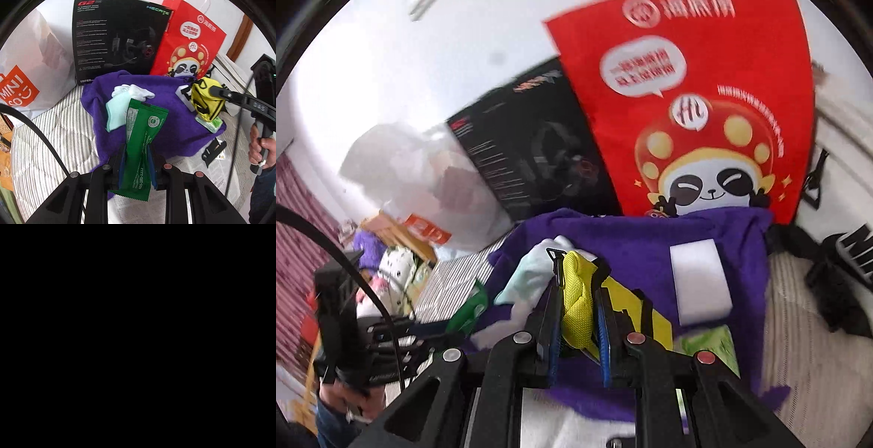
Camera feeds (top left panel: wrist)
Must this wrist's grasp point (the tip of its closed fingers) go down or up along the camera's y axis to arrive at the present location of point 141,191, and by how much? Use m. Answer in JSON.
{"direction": "down", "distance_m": 0.045}

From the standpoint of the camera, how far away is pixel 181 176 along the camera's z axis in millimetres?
64

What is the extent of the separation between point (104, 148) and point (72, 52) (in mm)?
221

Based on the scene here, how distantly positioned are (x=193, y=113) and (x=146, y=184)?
25.1cm

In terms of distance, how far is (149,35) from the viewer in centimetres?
18.7

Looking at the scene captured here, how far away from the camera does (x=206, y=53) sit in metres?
0.24

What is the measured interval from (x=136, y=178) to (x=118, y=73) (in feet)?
0.76

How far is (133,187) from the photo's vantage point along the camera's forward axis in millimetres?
100

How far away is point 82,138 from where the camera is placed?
18.7cm

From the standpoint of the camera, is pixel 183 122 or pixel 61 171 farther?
pixel 183 122

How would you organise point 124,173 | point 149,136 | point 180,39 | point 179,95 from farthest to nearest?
point 179,95
point 180,39
point 149,136
point 124,173

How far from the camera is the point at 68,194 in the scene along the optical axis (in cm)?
4.4

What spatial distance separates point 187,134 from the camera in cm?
23.4

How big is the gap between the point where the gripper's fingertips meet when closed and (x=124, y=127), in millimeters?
85

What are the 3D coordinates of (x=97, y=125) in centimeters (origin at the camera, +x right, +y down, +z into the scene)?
(-6.5, 1.0, 17.0)

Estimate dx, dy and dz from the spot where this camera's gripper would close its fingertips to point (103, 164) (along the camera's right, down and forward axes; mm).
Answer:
(-46, 28, 3)

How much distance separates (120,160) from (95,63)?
22.6cm

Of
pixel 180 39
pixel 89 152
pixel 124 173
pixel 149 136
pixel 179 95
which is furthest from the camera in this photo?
pixel 179 95

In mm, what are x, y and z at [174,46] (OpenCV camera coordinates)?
(102, -194, 218)

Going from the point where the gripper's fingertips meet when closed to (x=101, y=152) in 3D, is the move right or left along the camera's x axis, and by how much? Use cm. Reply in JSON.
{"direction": "left", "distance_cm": 5.1}

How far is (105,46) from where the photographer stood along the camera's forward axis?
185mm

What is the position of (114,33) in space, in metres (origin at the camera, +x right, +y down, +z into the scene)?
(-0.046, -0.180, 0.165)

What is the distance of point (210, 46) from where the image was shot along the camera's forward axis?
0.22 m

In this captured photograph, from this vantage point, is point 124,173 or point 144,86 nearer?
point 124,173

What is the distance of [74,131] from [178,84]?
318mm

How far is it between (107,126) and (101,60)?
0.16m

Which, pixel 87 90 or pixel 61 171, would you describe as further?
pixel 87 90
